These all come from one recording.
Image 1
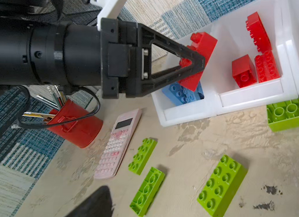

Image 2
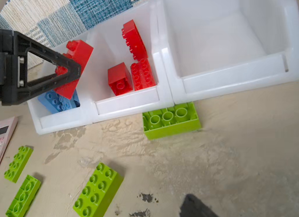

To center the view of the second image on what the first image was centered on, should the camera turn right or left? left
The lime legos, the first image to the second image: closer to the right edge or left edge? left edge
